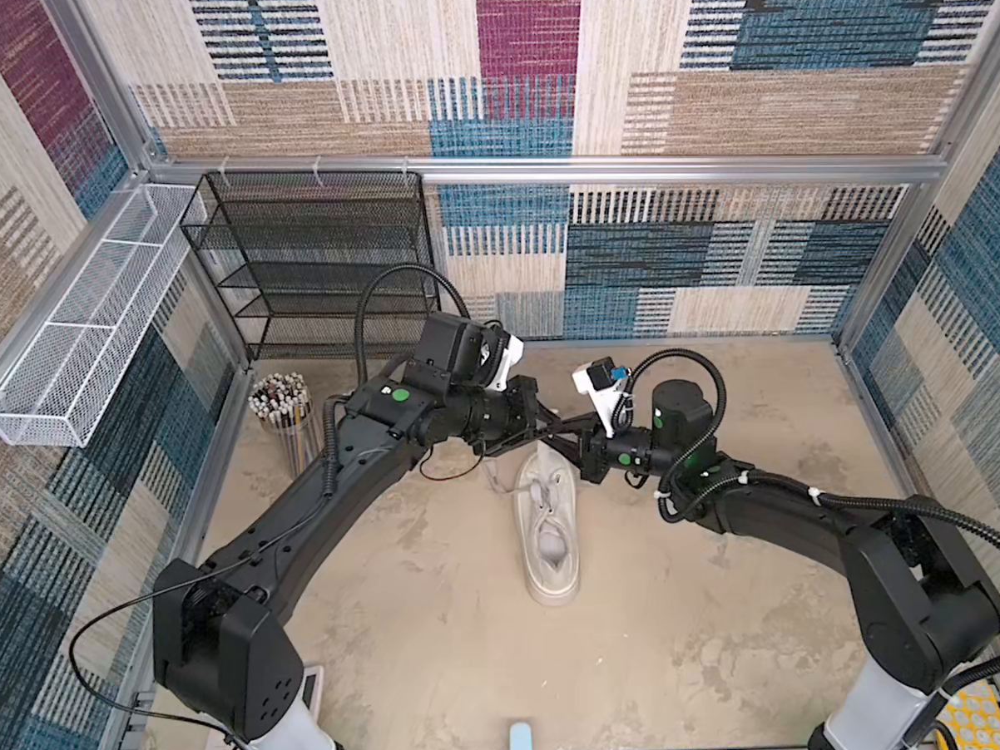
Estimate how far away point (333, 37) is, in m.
0.82
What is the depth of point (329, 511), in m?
0.50
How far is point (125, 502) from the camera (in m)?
0.91
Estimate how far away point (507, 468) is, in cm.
103.8
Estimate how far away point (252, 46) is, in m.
0.83
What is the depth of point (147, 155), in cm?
91.6
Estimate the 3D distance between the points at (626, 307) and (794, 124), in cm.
41.3
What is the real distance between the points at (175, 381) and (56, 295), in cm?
31.2
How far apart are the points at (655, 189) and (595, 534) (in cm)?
55.9
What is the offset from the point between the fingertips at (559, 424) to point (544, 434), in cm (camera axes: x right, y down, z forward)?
-2.0, 1.0, -4.2
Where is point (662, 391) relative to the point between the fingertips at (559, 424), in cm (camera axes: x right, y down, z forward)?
11.6, -4.0, -5.4
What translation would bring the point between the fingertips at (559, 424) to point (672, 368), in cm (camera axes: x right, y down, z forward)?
13.0, -6.6, -4.3
